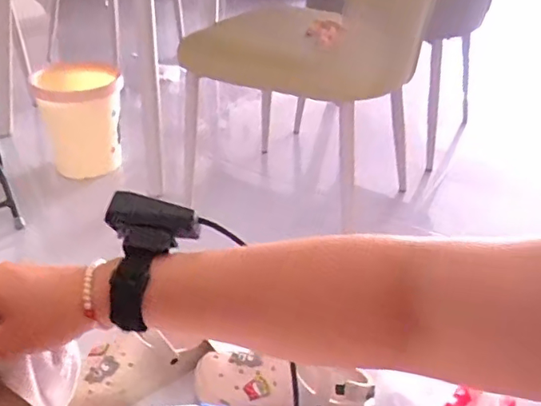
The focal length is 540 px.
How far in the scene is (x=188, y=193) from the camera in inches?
70.33

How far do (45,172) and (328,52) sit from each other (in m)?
1.06

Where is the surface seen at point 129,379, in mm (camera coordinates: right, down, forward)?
(-237, 294, 883)

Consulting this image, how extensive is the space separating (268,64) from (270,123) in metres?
0.73

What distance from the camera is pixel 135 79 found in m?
1.60

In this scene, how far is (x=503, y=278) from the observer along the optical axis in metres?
0.33

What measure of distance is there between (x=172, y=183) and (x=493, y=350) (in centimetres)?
150.3

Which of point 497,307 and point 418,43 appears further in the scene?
point 418,43

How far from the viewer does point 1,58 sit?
1833 mm

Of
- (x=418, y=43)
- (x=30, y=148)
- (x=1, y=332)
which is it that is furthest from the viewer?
(x=30, y=148)

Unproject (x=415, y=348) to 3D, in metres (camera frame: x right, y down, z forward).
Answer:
(0.092, 0.093, 0.353)

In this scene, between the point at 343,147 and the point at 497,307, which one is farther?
the point at 343,147

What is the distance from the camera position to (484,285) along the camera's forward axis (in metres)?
0.33

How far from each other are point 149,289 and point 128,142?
134.8cm

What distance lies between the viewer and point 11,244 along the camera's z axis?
1.35 metres

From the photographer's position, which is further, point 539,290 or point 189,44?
point 189,44

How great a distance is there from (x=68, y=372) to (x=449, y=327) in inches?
11.98

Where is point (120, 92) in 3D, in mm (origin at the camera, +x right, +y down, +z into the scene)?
(-451, -332, 1578)

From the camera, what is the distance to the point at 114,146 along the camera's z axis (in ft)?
5.42

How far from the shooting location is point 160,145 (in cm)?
168.8

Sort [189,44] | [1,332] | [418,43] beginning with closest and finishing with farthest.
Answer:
[1,332] → [189,44] → [418,43]

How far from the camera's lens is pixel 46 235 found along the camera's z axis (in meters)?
1.86
